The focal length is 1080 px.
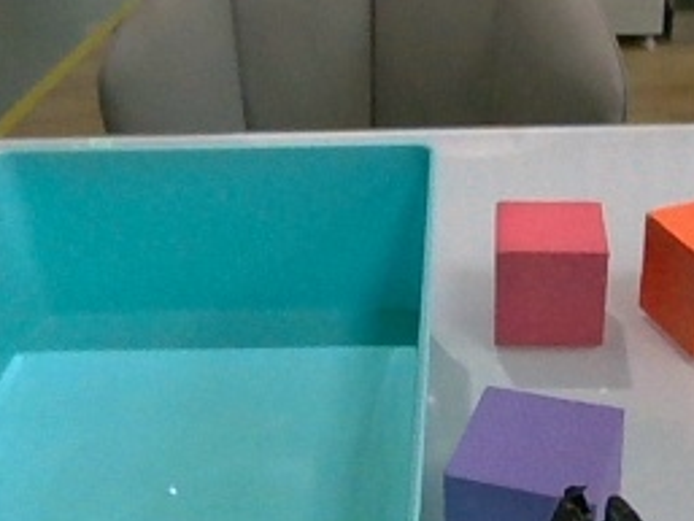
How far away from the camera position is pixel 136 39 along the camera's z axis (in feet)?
3.475

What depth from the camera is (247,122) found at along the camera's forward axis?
3.754 feet

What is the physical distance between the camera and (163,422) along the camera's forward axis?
22.00 inches

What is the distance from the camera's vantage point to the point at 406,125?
1140 mm

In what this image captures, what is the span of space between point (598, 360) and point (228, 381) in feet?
0.655

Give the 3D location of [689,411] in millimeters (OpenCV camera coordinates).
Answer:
(173, 76, 528)

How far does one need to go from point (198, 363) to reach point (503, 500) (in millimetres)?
250

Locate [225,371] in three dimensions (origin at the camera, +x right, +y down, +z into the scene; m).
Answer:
(-0.064, 0.060, 0.596)

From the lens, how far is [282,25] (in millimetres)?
1123

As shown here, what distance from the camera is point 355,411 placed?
555mm

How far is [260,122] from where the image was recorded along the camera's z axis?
1144mm

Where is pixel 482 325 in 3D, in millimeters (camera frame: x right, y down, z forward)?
(79, 38, 621)

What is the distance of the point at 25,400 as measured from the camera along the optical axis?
0.584 metres

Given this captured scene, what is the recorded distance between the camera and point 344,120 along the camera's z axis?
1149 mm
